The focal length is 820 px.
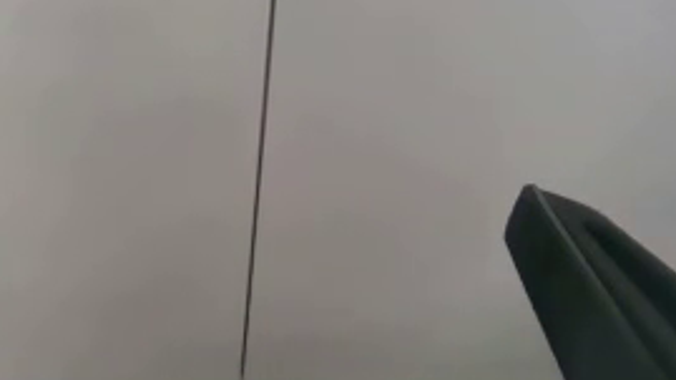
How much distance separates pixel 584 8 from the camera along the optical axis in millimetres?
491

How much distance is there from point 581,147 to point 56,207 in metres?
0.332

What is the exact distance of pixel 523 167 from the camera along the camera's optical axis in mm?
558

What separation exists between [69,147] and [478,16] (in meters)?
0.245

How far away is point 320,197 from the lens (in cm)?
54.3

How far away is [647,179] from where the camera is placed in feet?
1.908

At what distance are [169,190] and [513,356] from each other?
12.58 inches

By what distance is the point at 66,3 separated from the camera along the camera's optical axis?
42.8cm

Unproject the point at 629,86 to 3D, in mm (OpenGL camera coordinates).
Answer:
(164, 58, -531)

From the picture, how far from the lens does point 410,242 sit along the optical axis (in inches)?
22.99

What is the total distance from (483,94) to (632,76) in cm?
8.4

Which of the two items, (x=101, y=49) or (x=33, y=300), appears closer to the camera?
(x=101, y=49)

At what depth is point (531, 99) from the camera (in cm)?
52.3

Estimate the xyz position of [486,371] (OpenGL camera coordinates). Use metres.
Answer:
(0.115, -0.146, -0.691)

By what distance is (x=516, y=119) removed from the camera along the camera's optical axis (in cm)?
53.1

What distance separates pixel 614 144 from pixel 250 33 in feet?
0.798

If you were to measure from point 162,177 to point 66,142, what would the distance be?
0.213 feet

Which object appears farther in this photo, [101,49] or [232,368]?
[232,368]

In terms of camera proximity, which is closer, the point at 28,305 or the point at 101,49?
the point at 101,49

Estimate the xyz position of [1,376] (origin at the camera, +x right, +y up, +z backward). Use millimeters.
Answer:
(-266, -147, -608)

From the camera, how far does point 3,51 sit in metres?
0.438
